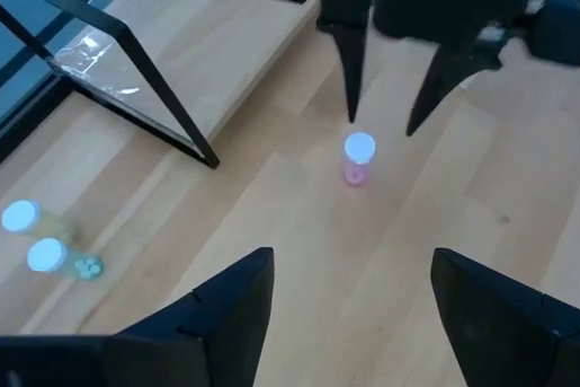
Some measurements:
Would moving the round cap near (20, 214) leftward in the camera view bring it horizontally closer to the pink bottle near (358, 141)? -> no
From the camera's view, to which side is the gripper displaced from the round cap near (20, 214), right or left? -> right
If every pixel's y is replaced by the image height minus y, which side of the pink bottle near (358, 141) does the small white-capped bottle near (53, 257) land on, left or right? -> left
